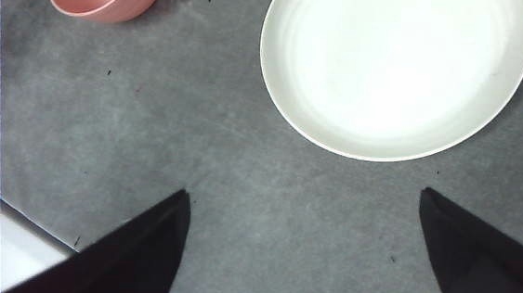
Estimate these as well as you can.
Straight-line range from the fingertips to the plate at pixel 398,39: 241 millimeters.
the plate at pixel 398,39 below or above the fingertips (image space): Above.
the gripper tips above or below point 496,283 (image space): Above.
